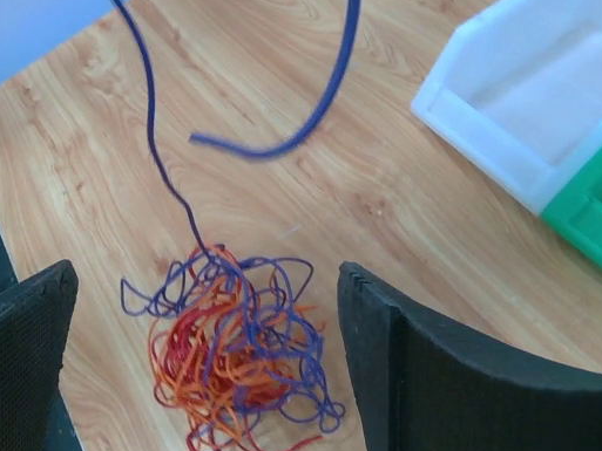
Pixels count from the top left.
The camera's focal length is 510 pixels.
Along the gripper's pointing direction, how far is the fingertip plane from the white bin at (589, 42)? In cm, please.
27.8 centimetres
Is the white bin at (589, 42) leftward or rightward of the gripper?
Right
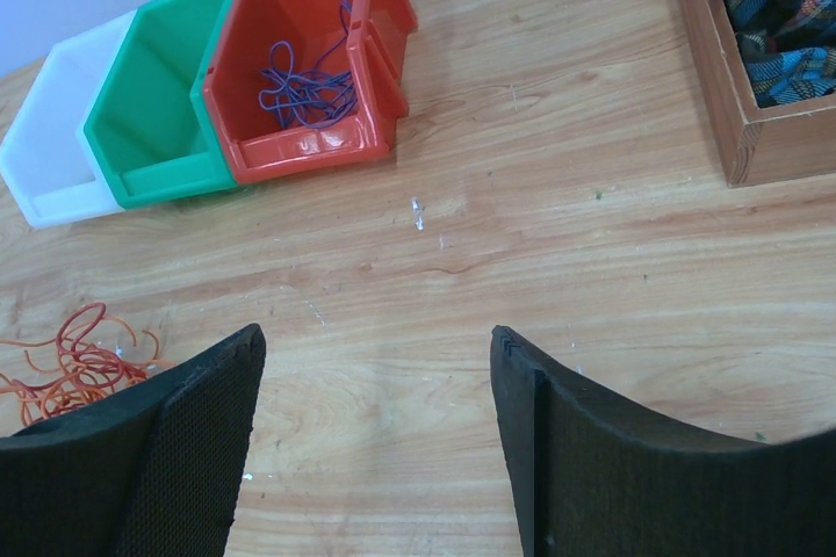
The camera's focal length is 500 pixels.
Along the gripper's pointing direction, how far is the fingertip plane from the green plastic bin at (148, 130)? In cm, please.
28.9 centimetres
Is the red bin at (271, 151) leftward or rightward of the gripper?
Left
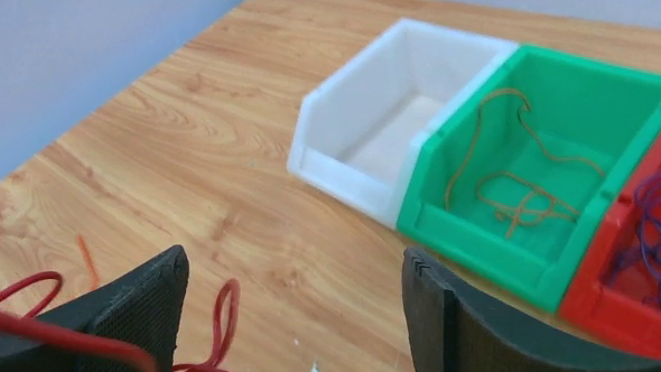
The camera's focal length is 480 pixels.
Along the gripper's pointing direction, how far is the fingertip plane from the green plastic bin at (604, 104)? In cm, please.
20.9 centimetres
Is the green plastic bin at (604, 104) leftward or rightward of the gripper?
Right
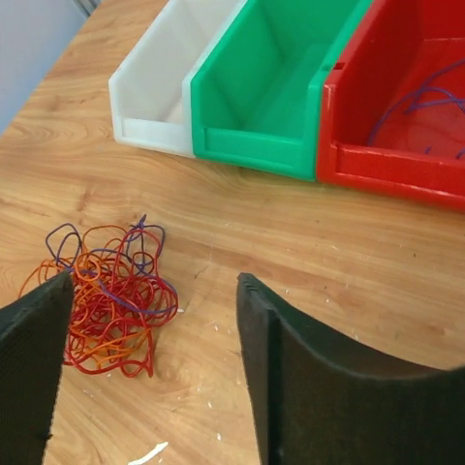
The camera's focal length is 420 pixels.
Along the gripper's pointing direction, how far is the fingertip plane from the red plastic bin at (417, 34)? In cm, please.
25.7 centimetres
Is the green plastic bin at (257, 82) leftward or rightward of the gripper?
Right
